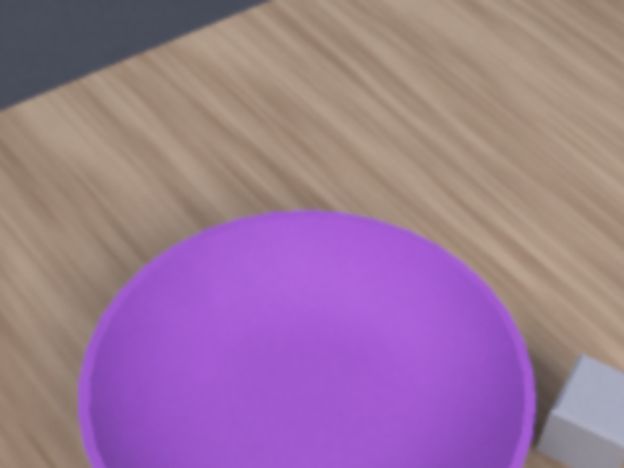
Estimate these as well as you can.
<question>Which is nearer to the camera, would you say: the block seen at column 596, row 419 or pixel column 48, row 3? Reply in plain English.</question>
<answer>The block seen at column 596, row 419, it seems.</answer>
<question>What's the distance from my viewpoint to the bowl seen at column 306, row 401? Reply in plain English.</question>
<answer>Maybe 0.319 meters.</answer>
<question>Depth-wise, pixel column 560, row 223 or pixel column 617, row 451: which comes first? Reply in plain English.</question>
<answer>It's pixel column 617, row 451.</answer>
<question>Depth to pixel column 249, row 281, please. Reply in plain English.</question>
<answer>Somewhere near 0.340 meters.</answer>
